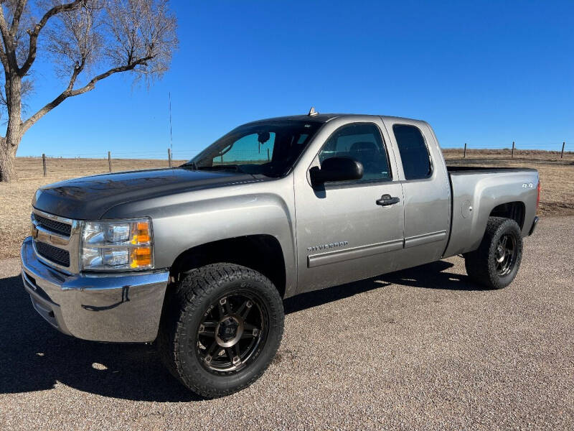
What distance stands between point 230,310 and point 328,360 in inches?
36.1

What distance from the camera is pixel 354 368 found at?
3.21 meters

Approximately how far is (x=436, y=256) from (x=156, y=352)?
272 centimetres

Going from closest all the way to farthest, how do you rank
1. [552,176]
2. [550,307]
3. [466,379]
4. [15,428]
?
[15,428], [466,379], [550,307], [552,176]

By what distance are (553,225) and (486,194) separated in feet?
17.4

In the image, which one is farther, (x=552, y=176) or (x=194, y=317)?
(x=552, y=176)

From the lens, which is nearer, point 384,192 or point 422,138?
point 384,192

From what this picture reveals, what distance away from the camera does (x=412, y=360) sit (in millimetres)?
3324

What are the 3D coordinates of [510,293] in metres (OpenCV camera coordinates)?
(2.45, 0.85, 4.89)

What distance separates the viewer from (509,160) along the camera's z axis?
30812 mm

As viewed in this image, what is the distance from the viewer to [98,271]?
258cm

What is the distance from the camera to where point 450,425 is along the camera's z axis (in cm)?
253

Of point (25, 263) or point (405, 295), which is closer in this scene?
point (25, 263)

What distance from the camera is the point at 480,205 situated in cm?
468

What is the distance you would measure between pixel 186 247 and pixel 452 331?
2.48m

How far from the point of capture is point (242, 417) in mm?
2635

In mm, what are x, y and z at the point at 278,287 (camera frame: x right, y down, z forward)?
(-68, 546, 3387)

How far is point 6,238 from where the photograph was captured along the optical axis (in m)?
7.42

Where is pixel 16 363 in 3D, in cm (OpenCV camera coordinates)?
(-199, 109, 328)

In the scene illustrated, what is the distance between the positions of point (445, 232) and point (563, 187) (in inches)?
536

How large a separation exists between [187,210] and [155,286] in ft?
1.58

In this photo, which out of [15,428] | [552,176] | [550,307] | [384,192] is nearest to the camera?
[15,428]

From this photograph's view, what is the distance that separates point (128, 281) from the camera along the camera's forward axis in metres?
2.53
